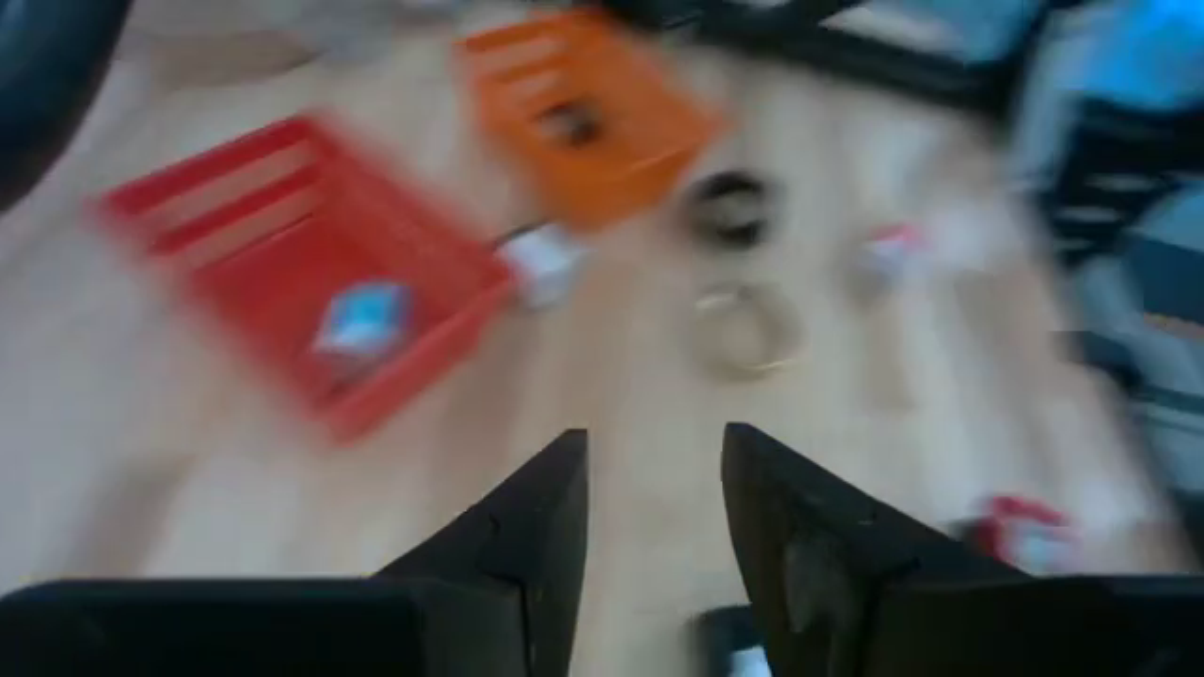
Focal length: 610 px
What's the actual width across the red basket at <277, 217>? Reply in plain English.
Maybe 10.9 centimetres.
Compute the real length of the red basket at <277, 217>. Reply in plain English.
Roughly 15.4 centimetres at its longest.
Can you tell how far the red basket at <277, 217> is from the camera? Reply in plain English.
About 32.8 centimetres from the camera.
